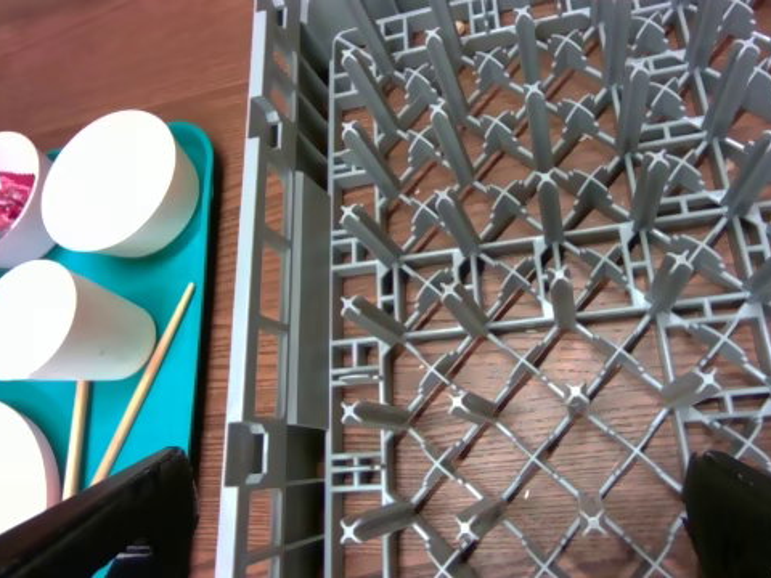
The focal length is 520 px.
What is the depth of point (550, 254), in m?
0.331
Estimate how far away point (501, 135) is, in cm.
35.0
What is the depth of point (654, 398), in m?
0.295
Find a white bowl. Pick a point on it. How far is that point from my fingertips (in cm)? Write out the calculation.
Where the fingertips would meet: pixel (439, 477), depth ≈ 9.5 cm
White bowl: pixel (121, 185), depth ≈ 38.9 cm
Forward = object depth - fingertip depth = 38.9 - 9.5 = 29.4 cm
Right of the fingertips ≈ -24.0 cm
Down from the fingertips ≈ -11.1 cm
Straight-line distance = √(forward² + right² + down²) = √(29.4² + (-24.0)² + (-11.1)²) = 39.5 cm
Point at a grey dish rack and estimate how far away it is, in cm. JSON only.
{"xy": [678, 58], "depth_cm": 34.2}
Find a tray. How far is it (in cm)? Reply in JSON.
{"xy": [150, 280], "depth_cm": 41.4}
